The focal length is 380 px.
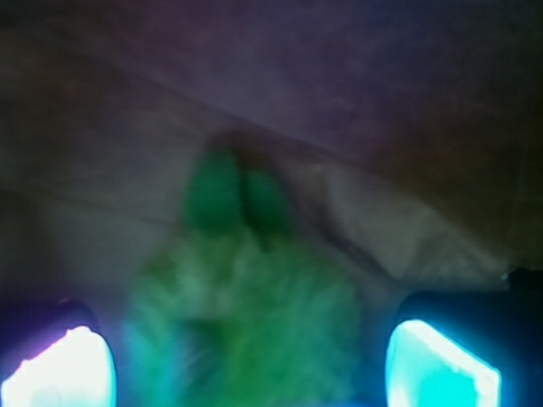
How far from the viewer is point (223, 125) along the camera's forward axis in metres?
0.082

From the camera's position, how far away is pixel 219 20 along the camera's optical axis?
0.073 m

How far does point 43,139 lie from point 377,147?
0.074 m

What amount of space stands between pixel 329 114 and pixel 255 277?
38mm

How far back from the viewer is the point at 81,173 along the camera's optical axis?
82 mm

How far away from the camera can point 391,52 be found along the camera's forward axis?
7.6 centimetres

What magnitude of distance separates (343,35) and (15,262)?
0.085 metres

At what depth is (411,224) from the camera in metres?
0.089

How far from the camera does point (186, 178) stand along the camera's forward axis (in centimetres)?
8.4

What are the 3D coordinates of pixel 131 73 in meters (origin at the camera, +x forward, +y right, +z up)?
(0.078, -0.030, 0.028)

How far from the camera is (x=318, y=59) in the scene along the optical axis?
77 millimetres

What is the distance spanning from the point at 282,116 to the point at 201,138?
0.018 m

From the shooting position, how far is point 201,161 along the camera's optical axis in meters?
0.084

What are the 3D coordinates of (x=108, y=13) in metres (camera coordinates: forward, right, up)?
(0.072, -0.032, 0.038)

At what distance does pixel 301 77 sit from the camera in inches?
3.10

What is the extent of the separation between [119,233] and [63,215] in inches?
0.52

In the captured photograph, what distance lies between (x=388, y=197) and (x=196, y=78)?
0.165ft

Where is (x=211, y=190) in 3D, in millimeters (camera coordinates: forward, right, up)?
(84, -13, 3)
